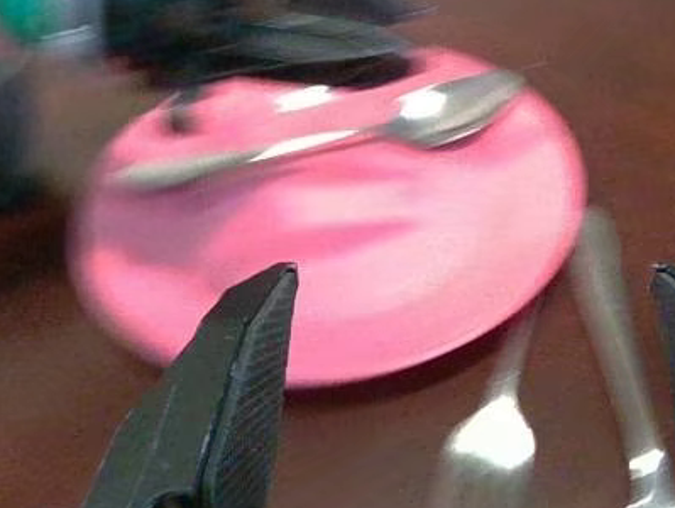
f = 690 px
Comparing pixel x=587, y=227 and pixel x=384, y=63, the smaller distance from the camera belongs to pixel x=384, y=63.
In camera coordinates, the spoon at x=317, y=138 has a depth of 32.0 centimetres.
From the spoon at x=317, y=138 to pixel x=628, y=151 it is 14.5 centimetres.
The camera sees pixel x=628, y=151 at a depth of 30.2 centimetres.
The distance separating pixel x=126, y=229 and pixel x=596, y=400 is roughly 18.7 centimetres.
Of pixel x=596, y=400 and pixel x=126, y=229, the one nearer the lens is pixel x=596, y=400.
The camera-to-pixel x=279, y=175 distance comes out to 30.5 centimetres.
